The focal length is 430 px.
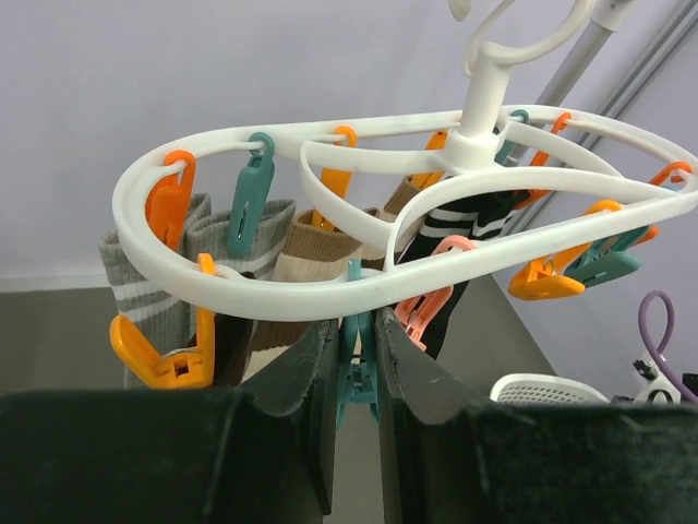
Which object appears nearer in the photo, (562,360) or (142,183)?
(142,183)

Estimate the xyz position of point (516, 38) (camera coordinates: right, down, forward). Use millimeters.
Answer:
(220, -294, 581)

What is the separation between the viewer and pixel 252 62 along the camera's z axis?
478mm

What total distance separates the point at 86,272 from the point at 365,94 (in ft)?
1.514

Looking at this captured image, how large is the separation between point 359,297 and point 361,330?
0.036ft

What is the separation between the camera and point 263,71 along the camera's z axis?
1.609ft

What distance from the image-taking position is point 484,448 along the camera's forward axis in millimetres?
31

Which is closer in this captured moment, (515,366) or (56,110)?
(56,110)

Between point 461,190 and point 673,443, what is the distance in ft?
0.563

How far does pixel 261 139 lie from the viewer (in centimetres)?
21.5

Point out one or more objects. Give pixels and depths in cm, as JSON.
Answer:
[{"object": "teal clip", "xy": [358, 371], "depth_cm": 13.9}]

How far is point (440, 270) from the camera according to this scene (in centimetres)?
14.0

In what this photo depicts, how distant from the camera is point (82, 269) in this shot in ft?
1.949

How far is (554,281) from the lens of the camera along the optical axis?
21.3 cm

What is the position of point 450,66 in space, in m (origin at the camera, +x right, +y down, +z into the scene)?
(0.129, -0.254, 0.577)

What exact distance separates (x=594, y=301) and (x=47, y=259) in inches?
35.15

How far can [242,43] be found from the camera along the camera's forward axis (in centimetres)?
45.9

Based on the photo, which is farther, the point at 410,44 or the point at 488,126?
the point at 410,44
